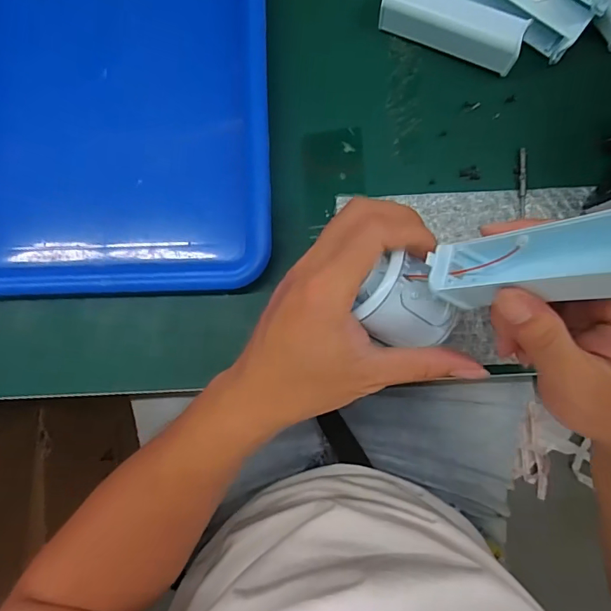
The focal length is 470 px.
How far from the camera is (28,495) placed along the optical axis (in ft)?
2.091

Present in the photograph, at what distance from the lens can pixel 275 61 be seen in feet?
1.108

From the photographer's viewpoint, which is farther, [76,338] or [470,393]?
[470,393]

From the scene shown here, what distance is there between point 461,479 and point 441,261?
12.76 inches

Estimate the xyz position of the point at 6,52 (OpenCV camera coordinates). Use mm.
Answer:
(-230, -195, 359)

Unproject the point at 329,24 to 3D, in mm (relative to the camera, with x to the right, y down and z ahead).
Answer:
(18, -209, 340)

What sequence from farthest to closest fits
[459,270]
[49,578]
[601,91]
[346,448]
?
[346,448]
[601,91]
[49,578]
[459,270]

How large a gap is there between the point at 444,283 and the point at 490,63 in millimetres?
196

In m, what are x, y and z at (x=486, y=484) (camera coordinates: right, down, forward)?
(0.188, 0.185, 0.482)

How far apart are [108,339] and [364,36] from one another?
0.973ft

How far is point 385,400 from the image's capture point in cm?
47.6

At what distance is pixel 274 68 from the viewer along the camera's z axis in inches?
13.30

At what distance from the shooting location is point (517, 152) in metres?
0.335

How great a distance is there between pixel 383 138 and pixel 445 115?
0.160 ft

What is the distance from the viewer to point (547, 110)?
0.335 meters

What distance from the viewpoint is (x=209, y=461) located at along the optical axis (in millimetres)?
273

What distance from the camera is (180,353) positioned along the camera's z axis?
0.354m

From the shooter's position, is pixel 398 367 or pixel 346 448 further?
pixel 346 448

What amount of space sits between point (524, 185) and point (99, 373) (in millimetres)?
345

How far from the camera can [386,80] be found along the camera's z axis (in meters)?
0.344

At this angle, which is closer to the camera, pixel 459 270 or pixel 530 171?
pixel 459 270

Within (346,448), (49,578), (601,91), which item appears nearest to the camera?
(49,578)

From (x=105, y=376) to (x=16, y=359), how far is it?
7.6 cm
